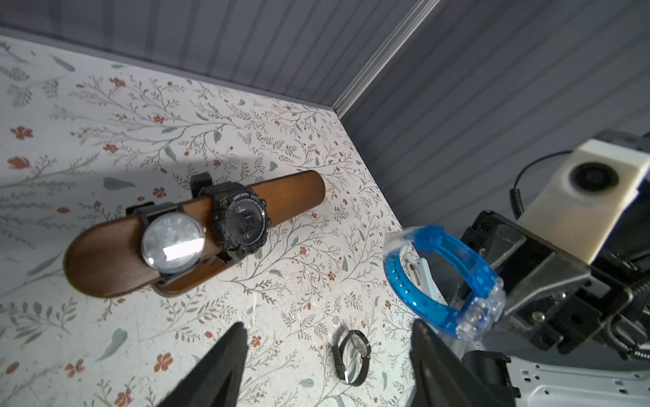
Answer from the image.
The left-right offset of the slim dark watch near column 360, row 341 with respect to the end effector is two inches right.
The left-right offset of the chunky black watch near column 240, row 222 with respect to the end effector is three inches left.
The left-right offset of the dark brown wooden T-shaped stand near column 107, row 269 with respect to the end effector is five inches left.
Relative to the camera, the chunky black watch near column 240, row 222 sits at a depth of seven inches.
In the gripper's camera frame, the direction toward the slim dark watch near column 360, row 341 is down.
